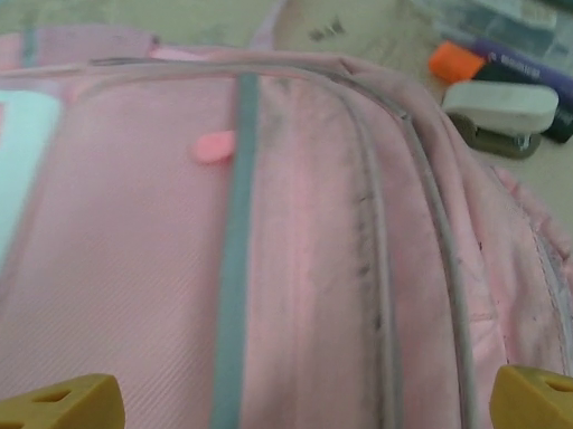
**Question:** If someone blew on the purple pen at 567,85 from the side facing away from the middle of the photo, which way would it drift in the image, right or left?
**Answer:** left

**Question:** Holding the gripper still, which way must the purple pen at 567,85 be shifted, right or left as the camera sees it, to end up at the gripper?
**Answer:** left

